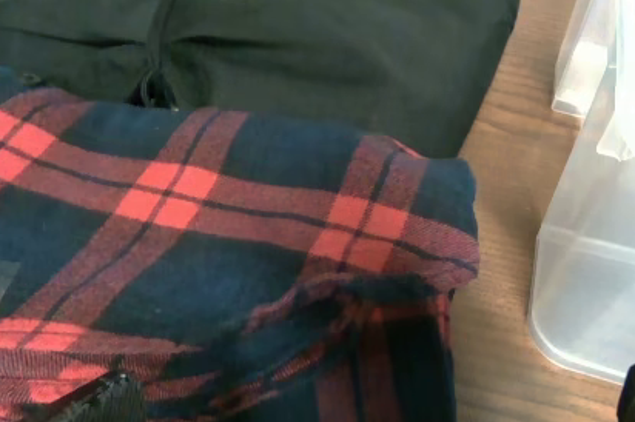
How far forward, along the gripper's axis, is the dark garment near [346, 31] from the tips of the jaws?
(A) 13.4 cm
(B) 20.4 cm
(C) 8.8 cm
B
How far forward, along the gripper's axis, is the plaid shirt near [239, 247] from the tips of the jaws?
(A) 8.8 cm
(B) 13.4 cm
A
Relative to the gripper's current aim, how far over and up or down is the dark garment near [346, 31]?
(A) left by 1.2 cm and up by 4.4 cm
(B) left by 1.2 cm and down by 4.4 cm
A
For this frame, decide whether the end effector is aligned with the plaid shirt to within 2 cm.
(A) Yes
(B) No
B
